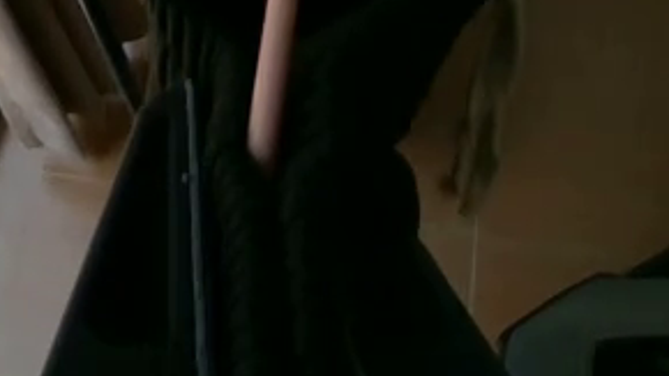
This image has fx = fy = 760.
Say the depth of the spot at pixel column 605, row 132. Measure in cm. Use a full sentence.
The spot at pixel column 605, row 132 is at a depth of 148.8 cm.
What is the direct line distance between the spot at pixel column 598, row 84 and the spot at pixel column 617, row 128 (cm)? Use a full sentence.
The 3D distance between the spot at pixel column 598, row 84 and the spot at pixel column 617, row 128 comes to 9.9 cm.
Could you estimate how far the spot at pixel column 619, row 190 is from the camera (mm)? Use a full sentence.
From the viewpoint of this photo, the spot at pixel column 619, row 190 is 1431 mm away.
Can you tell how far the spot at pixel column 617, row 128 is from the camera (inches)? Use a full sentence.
Seen from the camera, the spot at pixel column 617, row 128 lies at a depth of 58.8 in.
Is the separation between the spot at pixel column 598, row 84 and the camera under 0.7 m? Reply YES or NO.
NO
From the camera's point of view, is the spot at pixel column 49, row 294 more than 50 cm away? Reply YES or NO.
YES
